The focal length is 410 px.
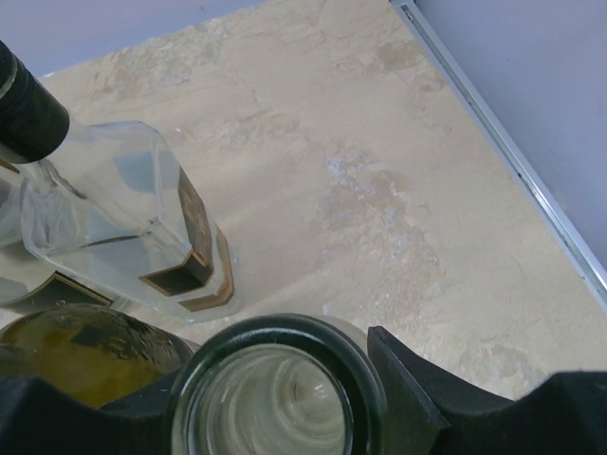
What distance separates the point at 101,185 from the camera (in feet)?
0.58

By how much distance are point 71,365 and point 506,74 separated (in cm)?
46.2

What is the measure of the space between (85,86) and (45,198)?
1.198 ft

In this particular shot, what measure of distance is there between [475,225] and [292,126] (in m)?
0.21

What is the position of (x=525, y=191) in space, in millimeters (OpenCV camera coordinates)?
(214, -34, 389)

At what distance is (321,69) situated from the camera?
46.1cm

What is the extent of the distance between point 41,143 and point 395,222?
29.6 cm

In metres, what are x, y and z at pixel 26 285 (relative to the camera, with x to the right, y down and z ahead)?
(-0.175, 0.037, 0.262)

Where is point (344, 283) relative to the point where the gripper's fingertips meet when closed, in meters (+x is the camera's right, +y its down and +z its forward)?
(0.035, 0.012, 0.219)

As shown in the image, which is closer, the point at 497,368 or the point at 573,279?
the point at 497,368

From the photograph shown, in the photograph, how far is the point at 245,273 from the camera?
1.231 ft

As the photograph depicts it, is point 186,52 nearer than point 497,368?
No

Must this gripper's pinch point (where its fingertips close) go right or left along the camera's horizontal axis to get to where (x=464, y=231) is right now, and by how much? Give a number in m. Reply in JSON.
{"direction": "right", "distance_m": 0.146}

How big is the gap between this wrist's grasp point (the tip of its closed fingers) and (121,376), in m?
0.07

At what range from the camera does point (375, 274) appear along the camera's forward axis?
36.5 cm

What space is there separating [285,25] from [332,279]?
1.040 feet

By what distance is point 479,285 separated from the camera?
35.5cm

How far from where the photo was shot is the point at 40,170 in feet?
0.52

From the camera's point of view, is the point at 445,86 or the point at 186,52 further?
the point at 186,52

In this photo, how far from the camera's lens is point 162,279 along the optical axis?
23.8cm

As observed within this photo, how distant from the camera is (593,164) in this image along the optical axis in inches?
14.32

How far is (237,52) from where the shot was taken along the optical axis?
0.48 m

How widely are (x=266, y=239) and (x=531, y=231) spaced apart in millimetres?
244

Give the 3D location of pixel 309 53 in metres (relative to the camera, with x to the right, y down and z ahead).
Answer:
(0.007, -0.199, 0.472)

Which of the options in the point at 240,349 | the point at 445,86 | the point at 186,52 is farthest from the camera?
the point at 186,52

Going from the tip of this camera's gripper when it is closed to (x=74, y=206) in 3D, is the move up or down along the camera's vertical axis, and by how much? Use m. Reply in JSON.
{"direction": "up", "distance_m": 0.047}

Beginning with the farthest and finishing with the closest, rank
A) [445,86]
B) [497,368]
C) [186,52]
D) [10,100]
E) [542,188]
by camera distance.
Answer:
[186,52] > [445,86] > [542,188] > [497,368] > [10,100]
